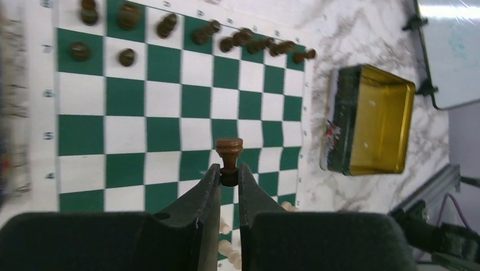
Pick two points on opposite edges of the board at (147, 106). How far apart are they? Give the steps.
Real size ≈ 32.8 cm
Endpoints: (31, 106), (309, 106)
Size in pixels = 309 - 31 = 278 px
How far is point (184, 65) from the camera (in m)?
0.269
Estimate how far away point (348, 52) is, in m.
0.416
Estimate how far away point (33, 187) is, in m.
0.209
